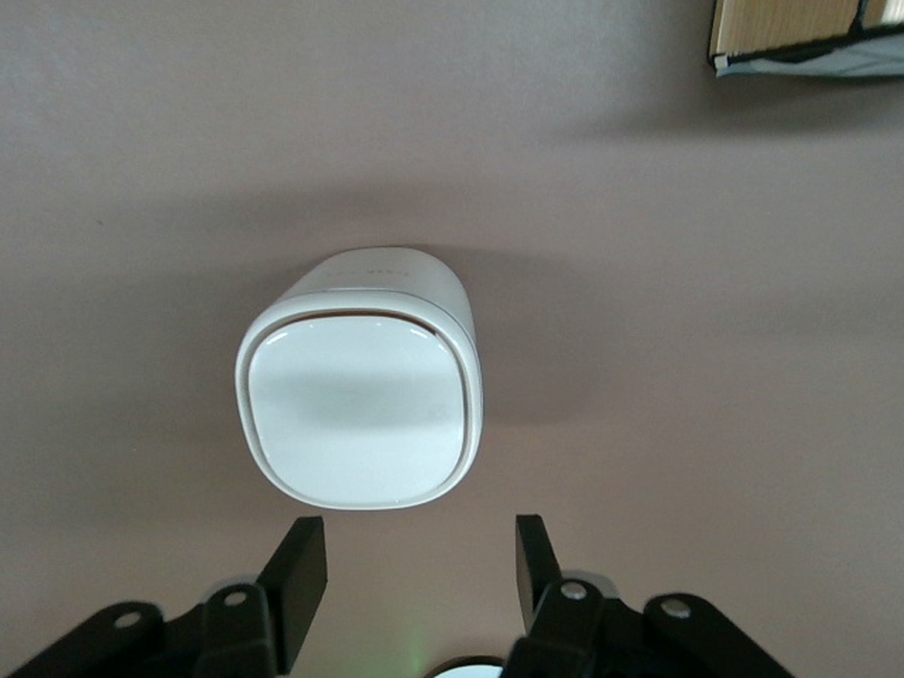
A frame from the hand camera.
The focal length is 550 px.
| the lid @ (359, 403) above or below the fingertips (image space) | above |
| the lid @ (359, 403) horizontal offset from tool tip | 4.4 cm left |
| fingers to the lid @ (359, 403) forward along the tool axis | 13.9 cm |
